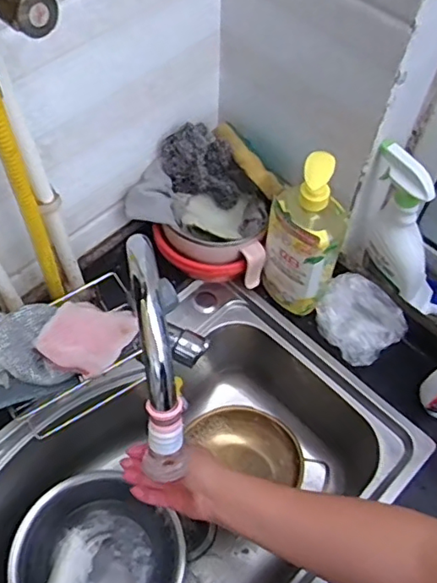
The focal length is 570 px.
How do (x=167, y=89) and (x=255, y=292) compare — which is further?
(x=255, y=292)

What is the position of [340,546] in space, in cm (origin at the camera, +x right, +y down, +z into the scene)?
(10.0, 20.8, 45.2)

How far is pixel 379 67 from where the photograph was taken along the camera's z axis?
1.961 ft

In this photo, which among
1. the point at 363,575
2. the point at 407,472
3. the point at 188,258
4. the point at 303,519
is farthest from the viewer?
the point at 188,258

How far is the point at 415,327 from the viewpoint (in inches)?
30.76

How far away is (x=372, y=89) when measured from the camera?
0.62m

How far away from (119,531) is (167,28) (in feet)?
2.31

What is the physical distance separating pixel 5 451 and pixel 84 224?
1.030ft

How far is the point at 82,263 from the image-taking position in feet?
2.69

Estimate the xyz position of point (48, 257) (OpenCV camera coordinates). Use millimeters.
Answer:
(-197, -39, 665)

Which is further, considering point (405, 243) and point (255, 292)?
point (255, 292)

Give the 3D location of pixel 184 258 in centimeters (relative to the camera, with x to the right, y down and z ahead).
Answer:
(-4.8, -4.7, 80.7)

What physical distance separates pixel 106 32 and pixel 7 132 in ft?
0.59

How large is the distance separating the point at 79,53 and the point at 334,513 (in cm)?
51.8

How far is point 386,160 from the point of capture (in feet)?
2.26

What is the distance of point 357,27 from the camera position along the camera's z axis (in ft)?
1.93

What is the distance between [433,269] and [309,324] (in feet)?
0.73

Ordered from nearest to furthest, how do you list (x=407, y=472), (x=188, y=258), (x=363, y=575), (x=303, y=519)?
1. (x=363, y=575)
2. (x=303, y=519)
3. (x=407, y=472)
4. (x=188, y=258)

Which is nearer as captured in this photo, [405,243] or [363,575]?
[363,575]

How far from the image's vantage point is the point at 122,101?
0.69 metres

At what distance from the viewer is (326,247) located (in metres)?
0.69

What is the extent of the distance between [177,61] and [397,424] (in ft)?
1.81

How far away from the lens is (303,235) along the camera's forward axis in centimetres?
68.8
